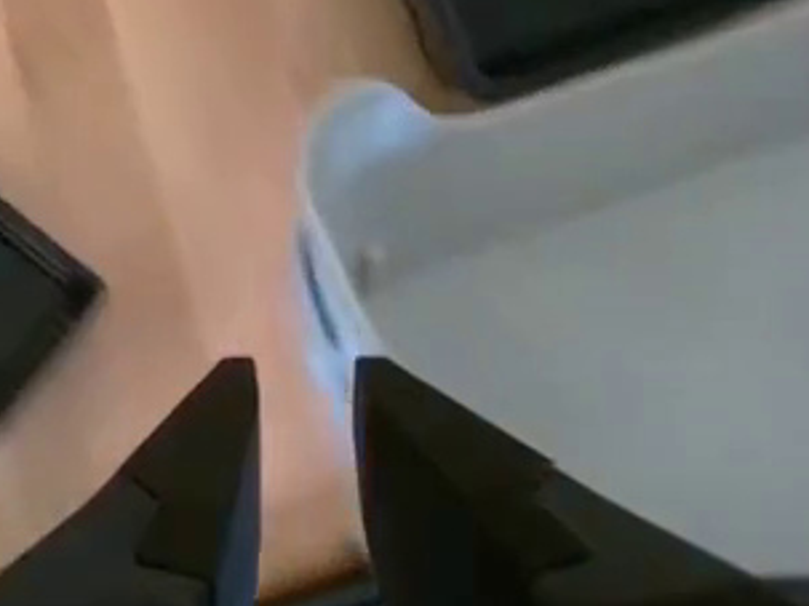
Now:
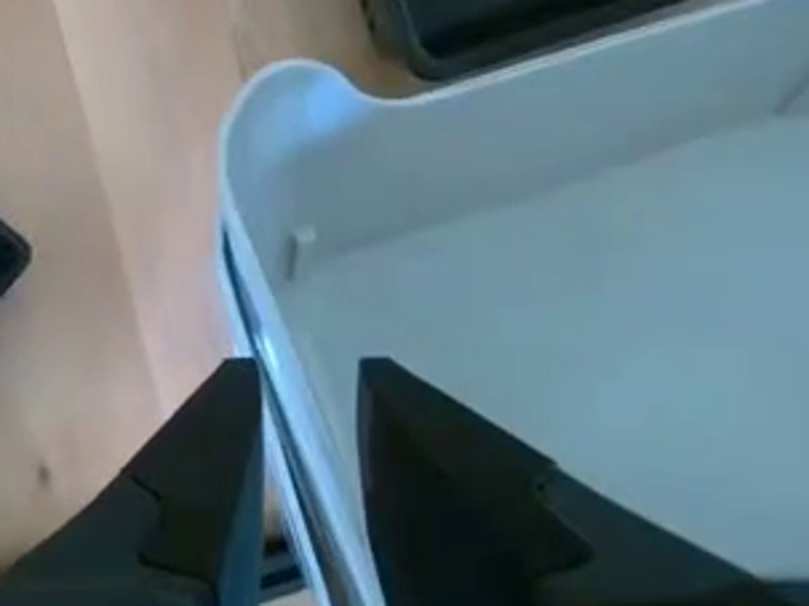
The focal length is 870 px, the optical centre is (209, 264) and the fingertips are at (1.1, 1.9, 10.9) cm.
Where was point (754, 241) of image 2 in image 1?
out of view
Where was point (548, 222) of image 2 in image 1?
[610, 230]
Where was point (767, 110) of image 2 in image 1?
out of view
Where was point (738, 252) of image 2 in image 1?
[802, 255]
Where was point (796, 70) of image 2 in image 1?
out of view
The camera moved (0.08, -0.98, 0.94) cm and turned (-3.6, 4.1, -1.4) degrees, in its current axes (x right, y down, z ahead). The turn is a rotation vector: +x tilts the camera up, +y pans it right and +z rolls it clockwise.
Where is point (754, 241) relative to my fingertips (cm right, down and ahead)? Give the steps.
In image 1: out of view, so can't triangulate
Estimated depth ≈ 23.7 cm
Right of the camera ≈ 15.1 cm
Down from the camera ≈ -0.6 cm
From the fingertips = (right, down, depth) - fingertips = (15.1, -0.6, 23.7) - (1.1, 1.9, 10.9) = (14.0, -2.5, 12.8) cm
Between the fingers? no
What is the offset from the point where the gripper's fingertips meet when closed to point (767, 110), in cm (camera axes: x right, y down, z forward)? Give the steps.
In image 1: out of view, so can't triangulate
Estimated depth ≈ 24.3 cm
Right of the camera ≈ 15.8 cm
Down from the camera ≈ -4.3 cm
From the fingertips = (right, down, depth) - fingertips = (15.8, -4.3, 24.3) - (1.1, 1.9, 10.9) = (14.7, -6.2, 13.4) cm
Between the fingers? no
